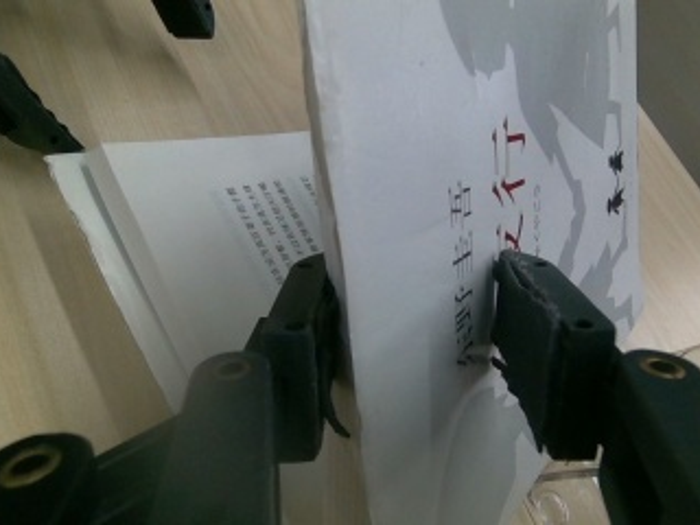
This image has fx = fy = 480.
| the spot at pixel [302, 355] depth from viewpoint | 73 millimeters |
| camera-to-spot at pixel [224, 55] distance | 235 millimeters |
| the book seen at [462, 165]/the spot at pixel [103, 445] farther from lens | the spot at pixel [103, 445] |
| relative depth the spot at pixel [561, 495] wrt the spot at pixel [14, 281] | 48 millimeters |
